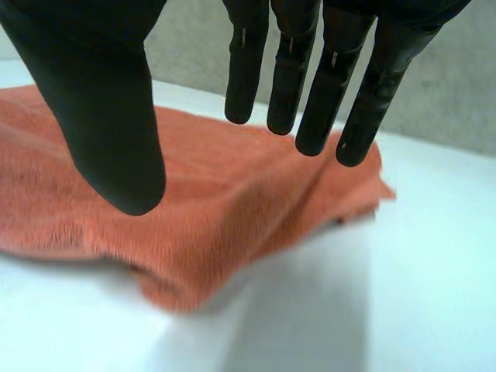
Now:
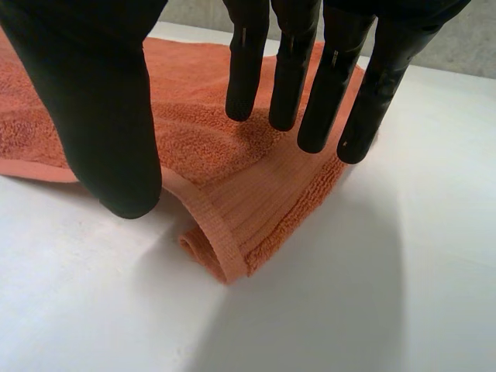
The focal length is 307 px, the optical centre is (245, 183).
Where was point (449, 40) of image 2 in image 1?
[451, 121]
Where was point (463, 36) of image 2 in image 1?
[463, 119]
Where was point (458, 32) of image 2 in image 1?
[459, 114]
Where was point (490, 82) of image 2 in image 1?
[491, 162]
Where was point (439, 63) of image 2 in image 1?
[443, 140]
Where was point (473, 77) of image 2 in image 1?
[475, 155]
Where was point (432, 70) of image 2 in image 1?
[436, 147]
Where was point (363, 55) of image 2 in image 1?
hidden
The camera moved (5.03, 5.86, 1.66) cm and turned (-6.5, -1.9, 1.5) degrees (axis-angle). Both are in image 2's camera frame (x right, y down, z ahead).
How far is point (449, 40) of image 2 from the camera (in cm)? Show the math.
In image 1: (451, 121)
Lens distortion: small
Without the rotation = (451, 121) rotated by (6.5, 1.9, -1.5) degrees = (471, 76)
Disparity in y = 76 - 40 = 36 px
Pixels from centre = 76 - 183 = -107 px
Depth = (focal length * move down - pixels from centre * move ahead) / disparity = (307 * 5.86 - (-107) * 1.66) / 36 = (1799.02 - (-177.62)) / 36 = 1976.64 / 36 = 54.9 cm
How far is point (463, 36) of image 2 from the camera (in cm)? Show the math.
In image 1: (463, 119)
Lens distortion: small
Without the rotation = (463, 119) rotated by (6.5, 1.9, -1.5) degrees = (484, 73)
Disparity in y = 73 - 36 = 37 px
Pixels from centre = 73 - 183 = -110 px
Depth = (focal length * move down - pixels from centre * move ahead) / disparity = (307 * 5.86 - (-110) * 1.66) / 37 = (1799.02 - (-182.6)) / 37 = 1981.62 / 37 = 53.6 cm
